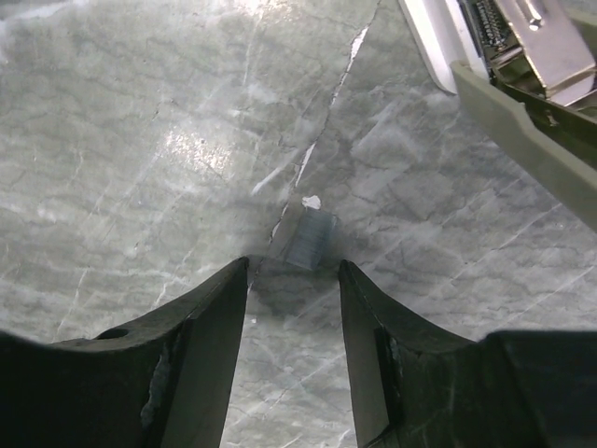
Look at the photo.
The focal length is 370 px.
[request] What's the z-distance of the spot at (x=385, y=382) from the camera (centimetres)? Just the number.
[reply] 6.0
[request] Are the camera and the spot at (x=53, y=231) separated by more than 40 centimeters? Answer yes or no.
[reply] no
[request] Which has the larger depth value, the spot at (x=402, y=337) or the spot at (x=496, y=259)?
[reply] spot at (x=496, y=259)
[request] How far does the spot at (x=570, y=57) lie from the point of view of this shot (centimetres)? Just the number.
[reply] 7.7
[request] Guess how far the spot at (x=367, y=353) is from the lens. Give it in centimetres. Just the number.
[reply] 7.7
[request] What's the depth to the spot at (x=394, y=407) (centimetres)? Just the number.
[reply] 6.1
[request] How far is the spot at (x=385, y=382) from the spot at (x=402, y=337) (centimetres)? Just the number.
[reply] 1.4
